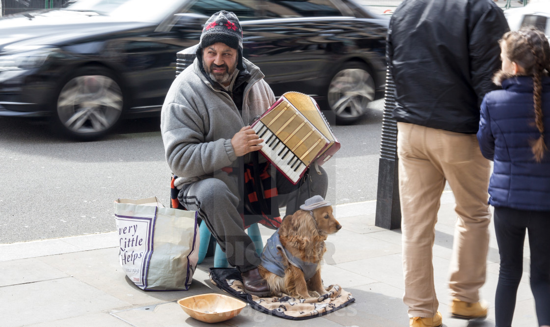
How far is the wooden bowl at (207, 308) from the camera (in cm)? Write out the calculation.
Edges: (178, 304), (246, 304)
Actual size ≈ 34.1 cm
Size in the image = 246 - 178 = 68 px
Focal length ≈ 650 px
Depth = focal length · actual size / size in the image = 650 · 34.1 / 68 = 326.0 cm
